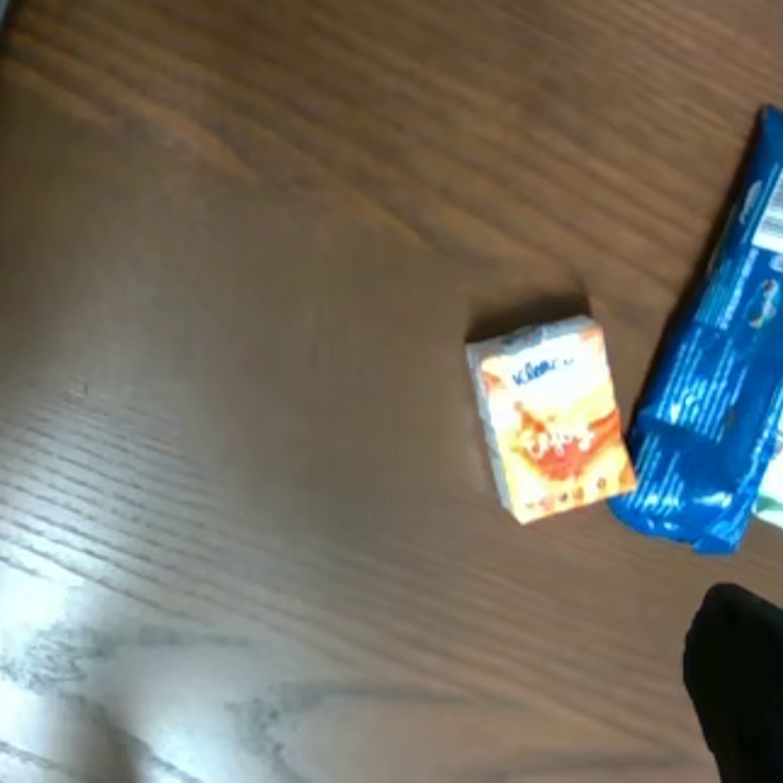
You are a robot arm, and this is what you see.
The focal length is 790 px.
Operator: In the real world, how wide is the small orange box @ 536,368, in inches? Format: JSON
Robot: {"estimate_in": 2.2}
